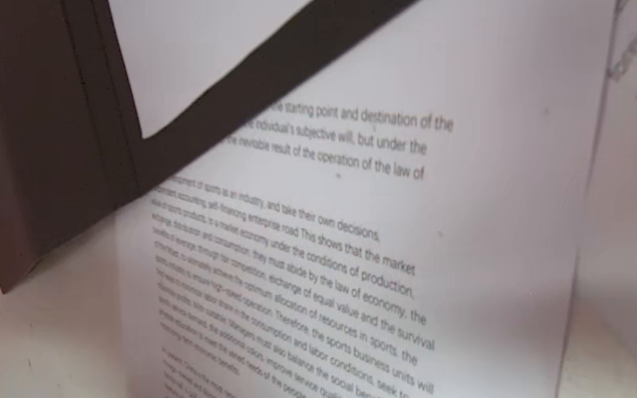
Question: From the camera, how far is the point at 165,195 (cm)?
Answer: About 22.3 cm.

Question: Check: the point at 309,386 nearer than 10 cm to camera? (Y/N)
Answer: N

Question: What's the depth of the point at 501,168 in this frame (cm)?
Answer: Approximately 10.9 cm.

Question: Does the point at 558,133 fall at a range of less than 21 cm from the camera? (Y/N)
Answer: Y

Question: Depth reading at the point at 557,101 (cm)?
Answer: It's roughly 10.0 cm from the lens.

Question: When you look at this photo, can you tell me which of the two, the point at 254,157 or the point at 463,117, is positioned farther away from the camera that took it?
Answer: The point at 254,157 is deeper.

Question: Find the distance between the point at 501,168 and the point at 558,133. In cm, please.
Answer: Roughly 1.4 cm.

